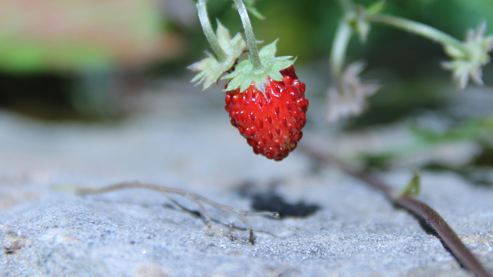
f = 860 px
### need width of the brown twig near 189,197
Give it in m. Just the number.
0.001

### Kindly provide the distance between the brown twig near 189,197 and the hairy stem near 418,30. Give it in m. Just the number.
0.044

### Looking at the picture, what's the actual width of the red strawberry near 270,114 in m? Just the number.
0.011

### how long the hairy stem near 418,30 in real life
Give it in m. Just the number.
0.015

